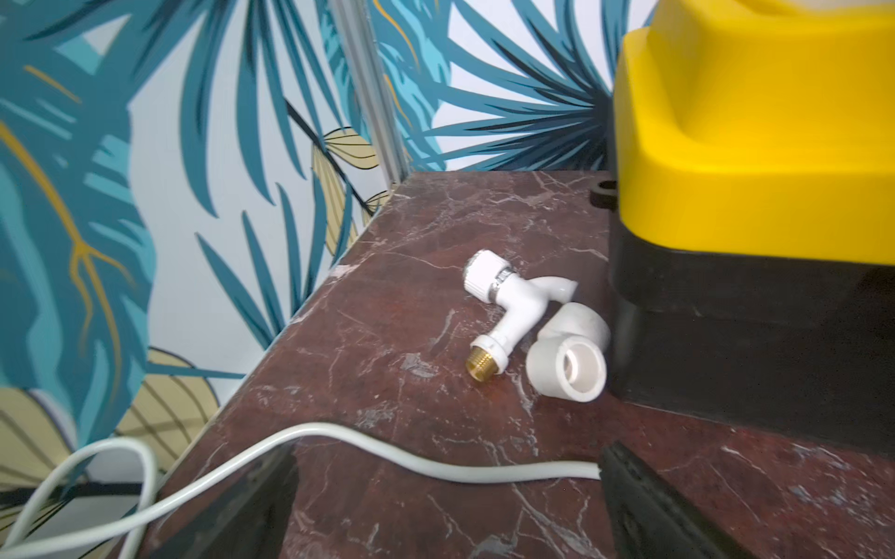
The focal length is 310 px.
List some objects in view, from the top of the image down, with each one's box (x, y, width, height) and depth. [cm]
- white plastic faucet: [463, 250, 115, 132]; 24.7 cm
- white pipe elbow fitting: [526, 303, 84, 99]; 18.5 cm

